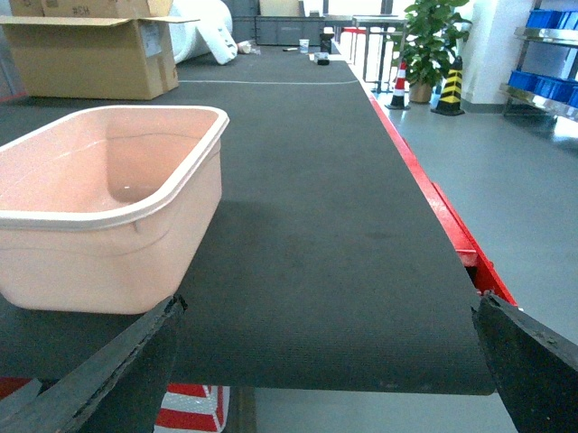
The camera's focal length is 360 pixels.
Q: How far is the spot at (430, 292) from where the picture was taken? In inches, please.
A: 16.9in
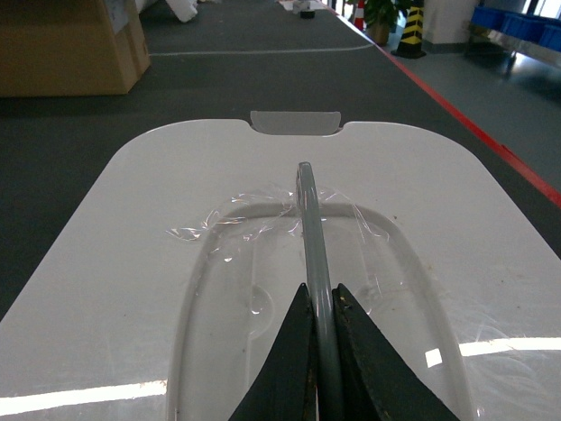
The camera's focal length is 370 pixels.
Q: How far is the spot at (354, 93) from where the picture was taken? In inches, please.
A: 37.3in
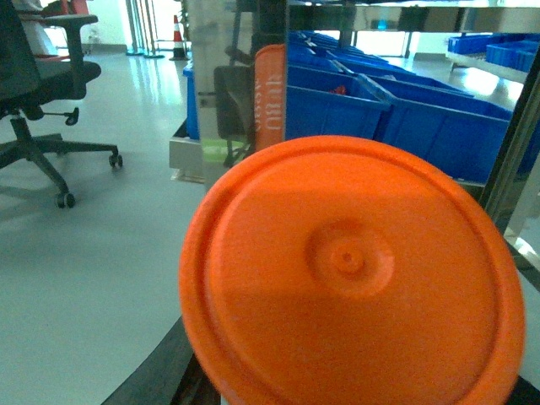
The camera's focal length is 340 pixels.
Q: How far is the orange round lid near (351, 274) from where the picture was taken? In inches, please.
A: 2.7in
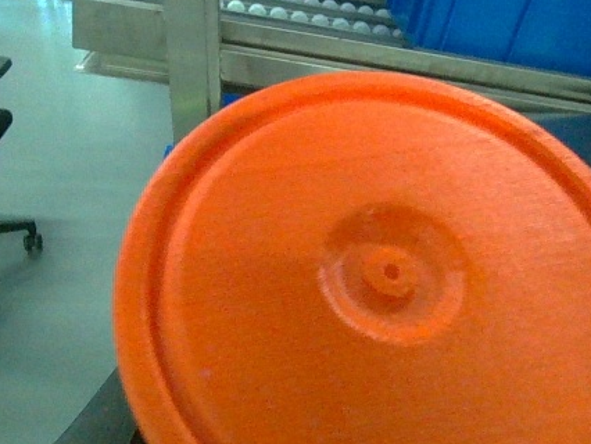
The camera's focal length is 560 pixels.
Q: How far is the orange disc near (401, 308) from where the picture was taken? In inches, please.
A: 2.9in
